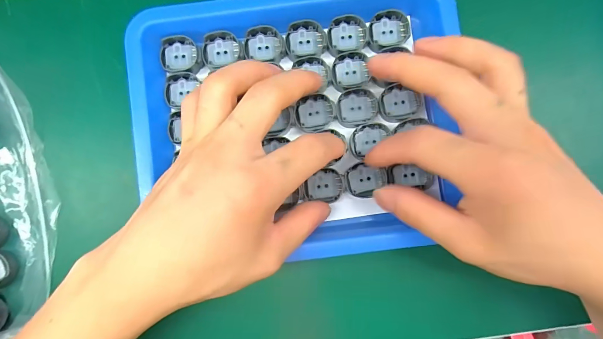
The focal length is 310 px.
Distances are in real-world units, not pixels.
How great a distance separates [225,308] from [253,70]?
0.198 m

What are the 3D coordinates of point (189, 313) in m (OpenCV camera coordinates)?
(-0.091, 0.117, 0.250)

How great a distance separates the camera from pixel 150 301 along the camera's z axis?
141 mm

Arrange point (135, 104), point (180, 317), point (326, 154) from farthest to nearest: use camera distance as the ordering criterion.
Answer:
point (180, 317)
point (135, 104)
point (326, 154)

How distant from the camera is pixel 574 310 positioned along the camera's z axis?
0.634 feet

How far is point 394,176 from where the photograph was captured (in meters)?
0.216

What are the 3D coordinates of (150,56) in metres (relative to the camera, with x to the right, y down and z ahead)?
(-0.102, -0.076, 0.209)

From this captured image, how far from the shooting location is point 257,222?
14.4cm

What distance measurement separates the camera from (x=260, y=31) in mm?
219

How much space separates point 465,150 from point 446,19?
0.114 meters

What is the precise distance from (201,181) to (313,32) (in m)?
0.141

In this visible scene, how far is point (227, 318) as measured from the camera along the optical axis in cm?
26.0

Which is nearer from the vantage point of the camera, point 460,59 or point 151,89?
point 460,59

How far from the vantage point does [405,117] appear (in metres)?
0.218

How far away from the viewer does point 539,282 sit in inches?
5.97

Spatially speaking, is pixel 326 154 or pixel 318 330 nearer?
pixel 326 154

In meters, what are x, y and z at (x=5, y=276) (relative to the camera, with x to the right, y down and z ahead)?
(-0.204, 0.074, 0.214)

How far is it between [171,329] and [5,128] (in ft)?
0.630

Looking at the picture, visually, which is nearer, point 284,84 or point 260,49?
point 284,84

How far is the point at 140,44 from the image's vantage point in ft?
0.666

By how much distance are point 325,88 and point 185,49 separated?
102mm

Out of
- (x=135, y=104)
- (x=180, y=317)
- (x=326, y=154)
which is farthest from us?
(x=180, y=317)
